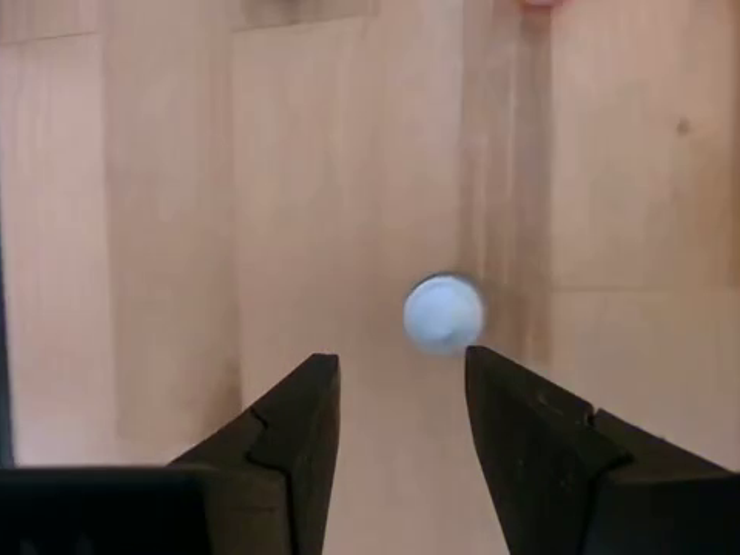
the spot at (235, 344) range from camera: 0.152 m
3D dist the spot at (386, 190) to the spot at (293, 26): 0.056 m
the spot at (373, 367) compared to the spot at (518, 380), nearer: The spot at (518, 380)
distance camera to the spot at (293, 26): 0.145 m
